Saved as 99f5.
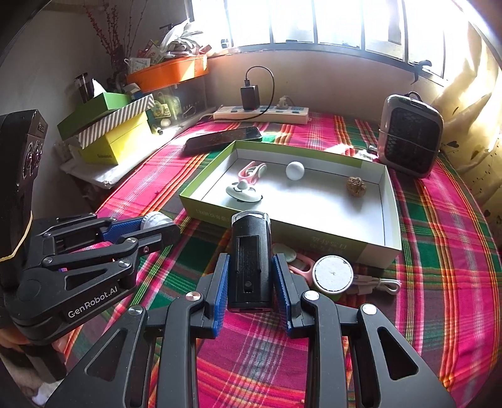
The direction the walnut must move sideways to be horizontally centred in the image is left.
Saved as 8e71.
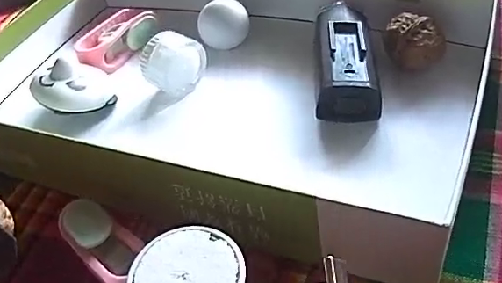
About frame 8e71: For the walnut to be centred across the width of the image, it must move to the left.
